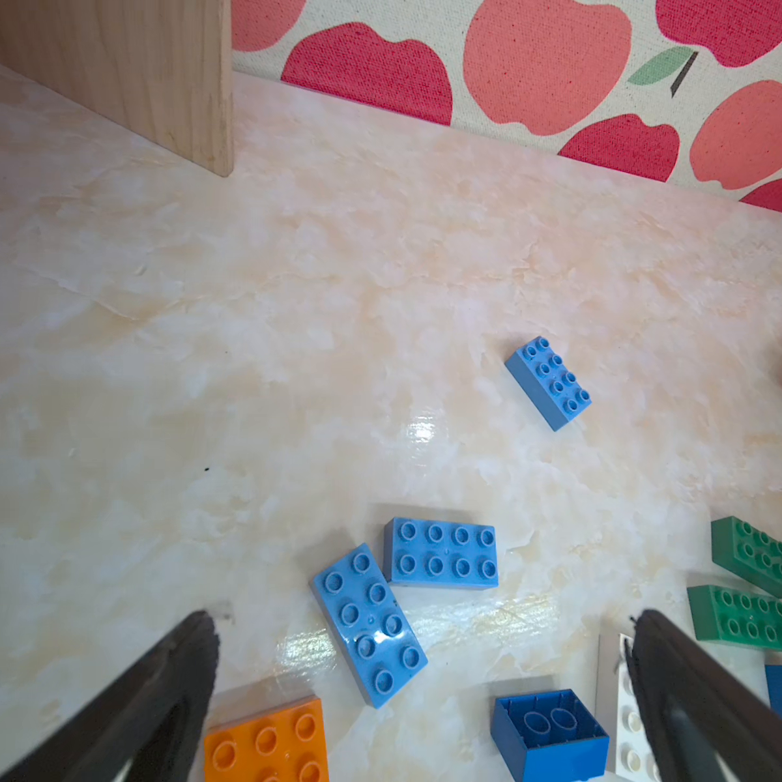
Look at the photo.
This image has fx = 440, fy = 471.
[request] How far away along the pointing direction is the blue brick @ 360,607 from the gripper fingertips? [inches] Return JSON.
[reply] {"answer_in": 3.4}
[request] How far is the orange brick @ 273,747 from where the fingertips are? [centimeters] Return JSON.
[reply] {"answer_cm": 14.5}
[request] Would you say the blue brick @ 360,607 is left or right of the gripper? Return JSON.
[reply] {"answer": "left"}
